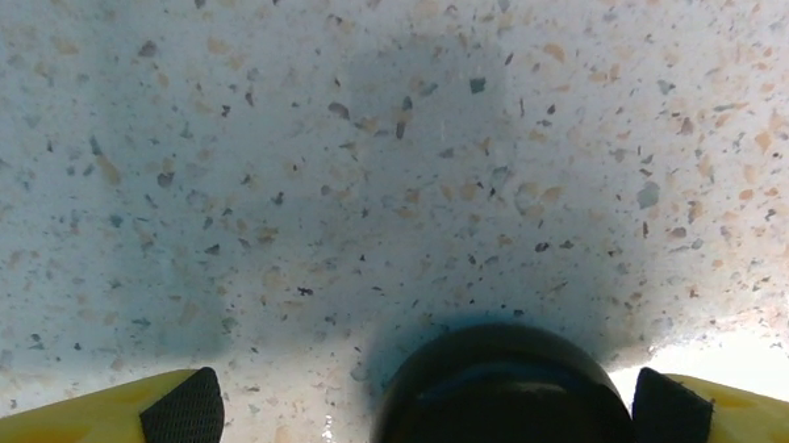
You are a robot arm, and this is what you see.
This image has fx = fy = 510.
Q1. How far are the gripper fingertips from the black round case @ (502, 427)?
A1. 0.6 inches

